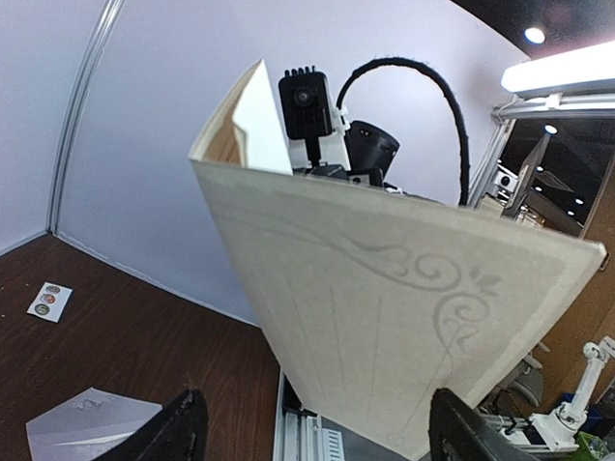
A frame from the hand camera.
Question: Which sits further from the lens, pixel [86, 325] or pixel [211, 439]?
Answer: Pixel [86, 325].

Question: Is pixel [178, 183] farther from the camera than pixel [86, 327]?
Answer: Yes.

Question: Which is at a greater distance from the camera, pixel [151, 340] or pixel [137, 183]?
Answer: Pixel [137, 183].

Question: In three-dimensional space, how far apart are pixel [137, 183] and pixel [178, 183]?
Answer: 11.3 centimeters.

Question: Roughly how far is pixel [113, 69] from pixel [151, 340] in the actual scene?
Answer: 65.3 centimeters.

